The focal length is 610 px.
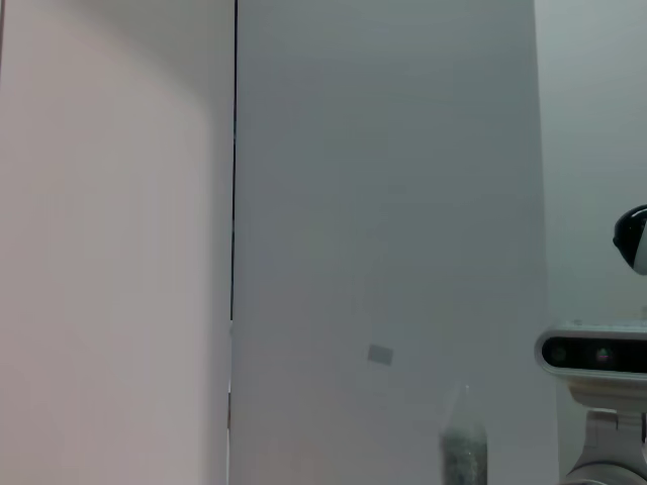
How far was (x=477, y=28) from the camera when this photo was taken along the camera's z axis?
0.781 m

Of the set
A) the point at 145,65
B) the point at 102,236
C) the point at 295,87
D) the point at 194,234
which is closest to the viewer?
the point at 102,236

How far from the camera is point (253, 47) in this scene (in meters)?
0.859

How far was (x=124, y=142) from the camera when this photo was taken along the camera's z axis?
60.6 cm

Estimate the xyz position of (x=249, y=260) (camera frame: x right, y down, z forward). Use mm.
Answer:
(-90, 20, 819)

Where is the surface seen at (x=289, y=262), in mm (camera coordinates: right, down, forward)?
(-35, 23, 804)

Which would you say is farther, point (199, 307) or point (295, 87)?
point (295, 87)

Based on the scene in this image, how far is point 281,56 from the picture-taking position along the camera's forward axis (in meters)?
0.846

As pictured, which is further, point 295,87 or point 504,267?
point 295,87

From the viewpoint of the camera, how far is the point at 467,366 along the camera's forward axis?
0.730 metres

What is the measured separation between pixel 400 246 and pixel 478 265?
0.096 meters

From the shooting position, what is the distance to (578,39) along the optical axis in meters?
2.253

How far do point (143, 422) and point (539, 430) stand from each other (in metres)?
0.434

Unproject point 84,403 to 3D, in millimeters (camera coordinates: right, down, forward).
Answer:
(-199, 137, 534)

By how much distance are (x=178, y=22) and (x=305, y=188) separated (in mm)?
252

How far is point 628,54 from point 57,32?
223.1cm

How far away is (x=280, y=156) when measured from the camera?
0.828 metres

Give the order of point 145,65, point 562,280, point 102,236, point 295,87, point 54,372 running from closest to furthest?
point 54,372 < point 102,236 < point 145,65 < point 295,87 < point 562,280

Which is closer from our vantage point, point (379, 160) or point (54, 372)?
point (54, 372)

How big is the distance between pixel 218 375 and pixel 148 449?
0.540ft

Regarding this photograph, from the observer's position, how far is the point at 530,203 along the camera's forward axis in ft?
2.421

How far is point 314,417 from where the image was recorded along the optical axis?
0.767 m

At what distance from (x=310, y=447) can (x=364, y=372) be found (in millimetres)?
114
